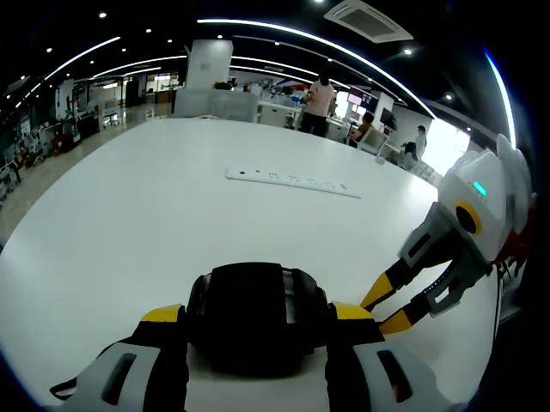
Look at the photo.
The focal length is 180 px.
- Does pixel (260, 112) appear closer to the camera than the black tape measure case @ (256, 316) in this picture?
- no
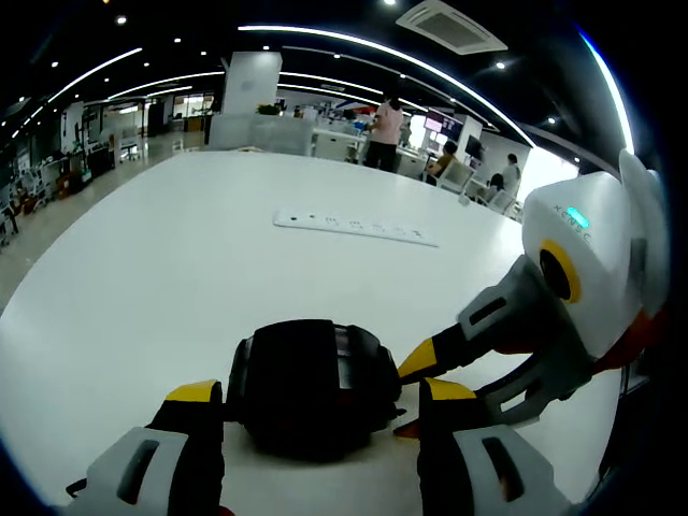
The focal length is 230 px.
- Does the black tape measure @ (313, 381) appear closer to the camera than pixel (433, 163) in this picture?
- yes
